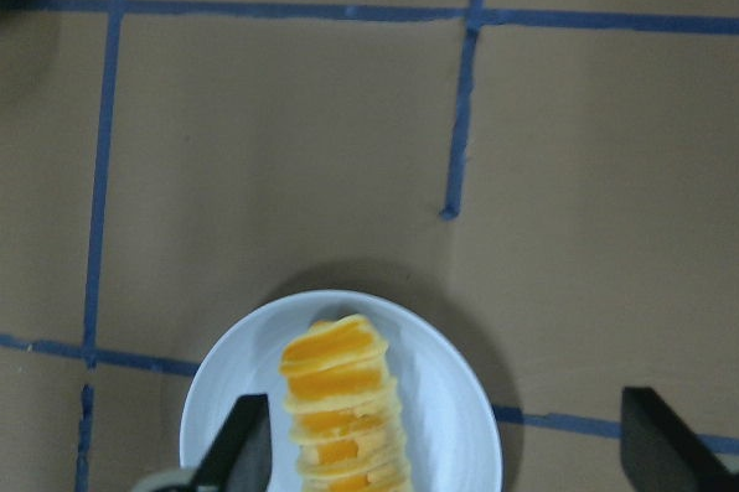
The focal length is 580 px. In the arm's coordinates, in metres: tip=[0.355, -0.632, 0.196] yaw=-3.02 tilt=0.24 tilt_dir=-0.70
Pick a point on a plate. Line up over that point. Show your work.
Plate: pixel (453, 448)
Spot straight below the gripper: (474, 308)
Error right in the picture ≈ -0.017 m
Error up in the picture ≈ -0.086 m
Picture right, in the arm's axes = (cos(yaw), sin(yaw)) = (cos(-3.02), sin(-3.02)) = (-0.993, -0.121)
Picture up, in the arm's axes = (-sin(yaw), cos(yaw)) = (0.121, -0.993)
Move = error right * picture right + error up * picture up = -0.017 * (-0.993, -0.121) + (-0.086) * (0.121, -0.993) = (0.006, 0.087) m
New position = tip + move = (0.355, -0.632) + (0.006, 0.087) = (0.361, -0.545) m
Length of the move = sqrt(0.006^2 + 0.087^2) = 0.087 m
Lined up already (within 0.02 m)? 0.087 >= 0.02, so no
